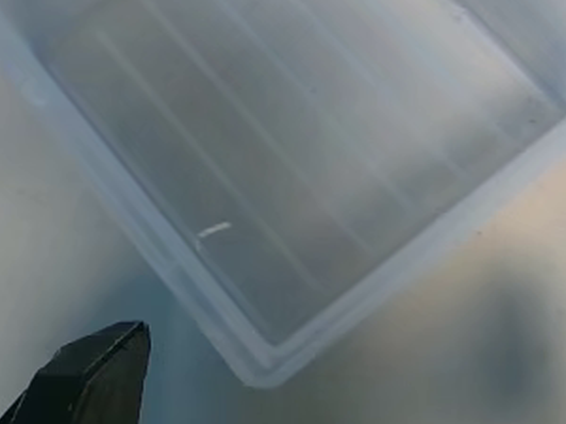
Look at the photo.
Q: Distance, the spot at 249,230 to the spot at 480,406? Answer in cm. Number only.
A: 6.6
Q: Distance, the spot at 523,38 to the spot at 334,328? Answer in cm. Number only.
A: 8.9
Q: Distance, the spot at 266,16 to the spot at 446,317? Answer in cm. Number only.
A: 9.2
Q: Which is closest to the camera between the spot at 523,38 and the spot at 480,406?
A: spot at 480,406
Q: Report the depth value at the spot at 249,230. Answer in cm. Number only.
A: 17.7
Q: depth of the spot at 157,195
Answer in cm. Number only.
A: 18.3
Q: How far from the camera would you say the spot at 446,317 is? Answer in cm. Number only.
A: 16.7
